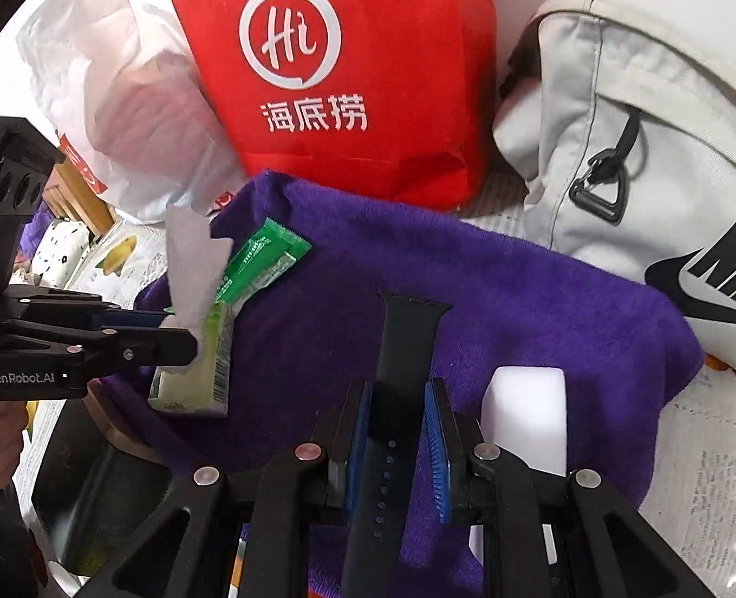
> Out of the sponge block at (526, 417) and the spot at (187, 335), which one is the farther away?
the spot at (187, 335)
> Work out how far the black watch strap at (404, 363) is from the camera's viewpoint.
12.7 cm
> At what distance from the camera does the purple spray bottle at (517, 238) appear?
I can't find the purple spray bottle in this picture.
> Is a red paper bag visible? True or false?
true
